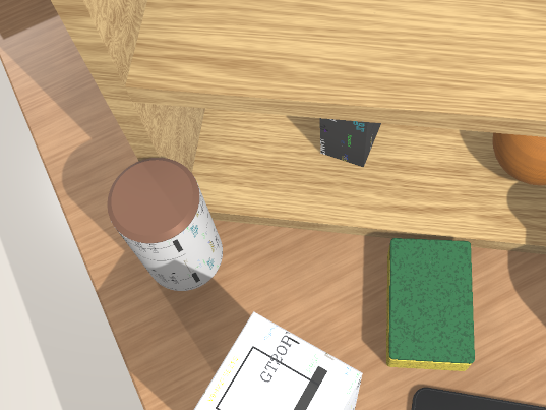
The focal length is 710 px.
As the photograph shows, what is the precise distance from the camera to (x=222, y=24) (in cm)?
44.6

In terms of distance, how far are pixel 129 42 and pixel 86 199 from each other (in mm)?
237

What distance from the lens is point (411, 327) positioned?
531 mm

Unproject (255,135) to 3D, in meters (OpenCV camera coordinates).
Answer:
(-0.015, -0.061, 0.629)

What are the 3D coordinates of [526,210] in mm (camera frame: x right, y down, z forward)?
(207, 4, 581)

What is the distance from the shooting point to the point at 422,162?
0.61m

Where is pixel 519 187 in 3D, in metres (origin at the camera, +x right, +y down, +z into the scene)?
(0.204, -0.014, 0.589)

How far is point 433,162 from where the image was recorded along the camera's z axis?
23.81 inches

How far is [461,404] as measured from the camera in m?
0.53

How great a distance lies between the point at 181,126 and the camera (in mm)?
570

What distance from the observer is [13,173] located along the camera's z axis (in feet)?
5.54

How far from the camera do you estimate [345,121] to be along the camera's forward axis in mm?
550

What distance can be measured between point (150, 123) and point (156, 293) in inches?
6.62

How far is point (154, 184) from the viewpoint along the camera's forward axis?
0.50 meters
